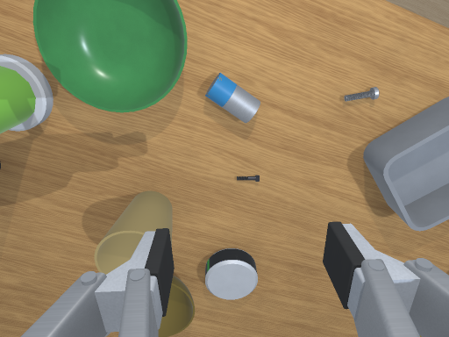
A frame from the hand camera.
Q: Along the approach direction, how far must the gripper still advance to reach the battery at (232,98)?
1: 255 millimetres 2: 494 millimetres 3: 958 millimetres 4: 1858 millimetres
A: 1
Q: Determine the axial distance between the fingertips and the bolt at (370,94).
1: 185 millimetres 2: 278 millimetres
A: 2
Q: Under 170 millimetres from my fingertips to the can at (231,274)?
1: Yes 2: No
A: 2
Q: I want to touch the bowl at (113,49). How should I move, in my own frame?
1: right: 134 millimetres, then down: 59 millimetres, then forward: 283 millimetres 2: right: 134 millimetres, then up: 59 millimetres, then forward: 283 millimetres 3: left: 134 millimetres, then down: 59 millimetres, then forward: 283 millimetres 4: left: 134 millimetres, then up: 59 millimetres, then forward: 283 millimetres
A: 4
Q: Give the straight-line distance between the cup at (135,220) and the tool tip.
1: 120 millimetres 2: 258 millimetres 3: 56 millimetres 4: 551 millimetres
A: 2
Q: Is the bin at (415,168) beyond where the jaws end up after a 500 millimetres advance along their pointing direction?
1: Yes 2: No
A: 2
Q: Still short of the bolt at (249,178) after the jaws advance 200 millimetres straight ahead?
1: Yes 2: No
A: 1
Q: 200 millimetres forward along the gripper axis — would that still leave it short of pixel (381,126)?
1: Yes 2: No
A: 1
